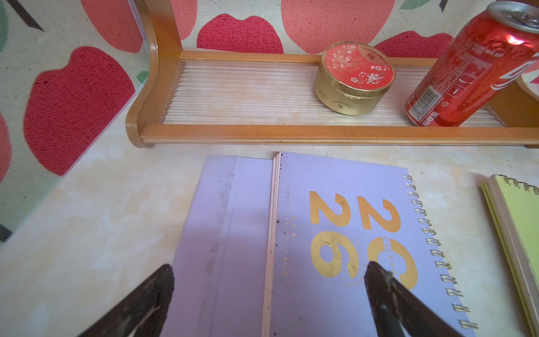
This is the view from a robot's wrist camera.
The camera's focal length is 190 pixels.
What three-part shift, in the hand's frame, reaches the tin at <354, 79> (centimetres)? Roughly is fine. Format: JSON Count right and up and forward as positive.
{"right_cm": 11, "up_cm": 7, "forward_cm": 19}
Which way and how far, horizontally and vertically, to line the fingers up with the red can (centimetres)? Roughly is fine. Format: JSON Positive means right and up.
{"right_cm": 19, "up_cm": 6}
Compute the depth of the red can in camera coordinates. [centimetres] Roughly is fine. Format: JSON
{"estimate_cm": 21}
